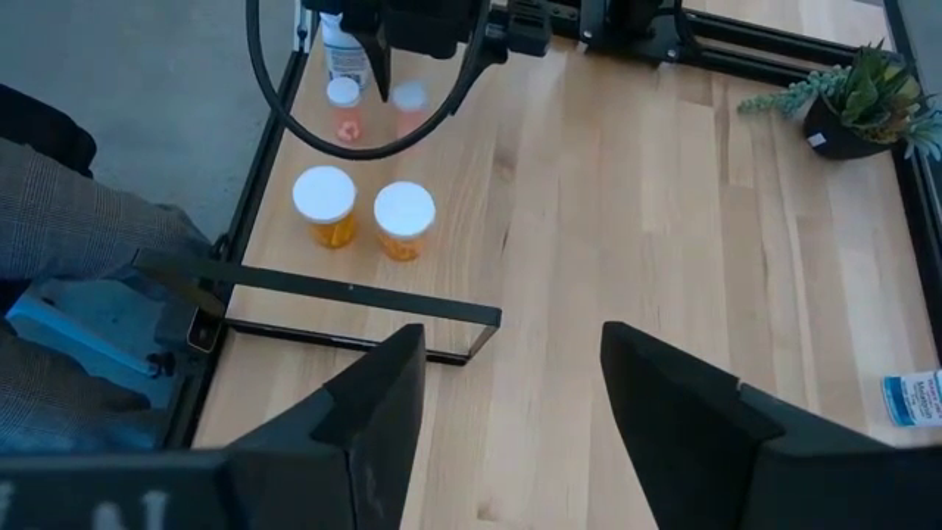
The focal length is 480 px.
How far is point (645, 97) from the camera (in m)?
0.58
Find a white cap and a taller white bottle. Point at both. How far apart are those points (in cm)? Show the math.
White cap: at (326, 190), depth ≈ 35.2 cm
Taller white bottle: at (345, 56), depth ≈ 42.3 cm
Offset in the image plane ≈ 13.0 cm
Depth offset = 42.3 − 35.2 = 7.1 cm
Total distance = √(offset in the image plane² + depth offset²) = √(13.0² + 7.1²) = 14.8 cm
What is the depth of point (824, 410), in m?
0.47
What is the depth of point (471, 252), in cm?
42.5
